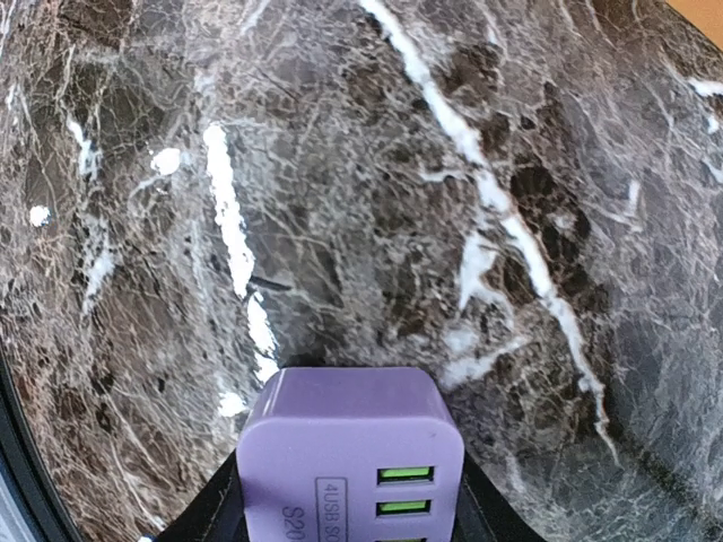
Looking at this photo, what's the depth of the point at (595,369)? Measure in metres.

0.098 metres from the camera.

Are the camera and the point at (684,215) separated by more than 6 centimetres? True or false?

True.

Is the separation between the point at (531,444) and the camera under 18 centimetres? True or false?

True.

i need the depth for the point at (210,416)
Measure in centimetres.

The camera is 11.5 centimetres from the point at (210,416).

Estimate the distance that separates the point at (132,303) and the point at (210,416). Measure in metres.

Looks like 0.046 metres.

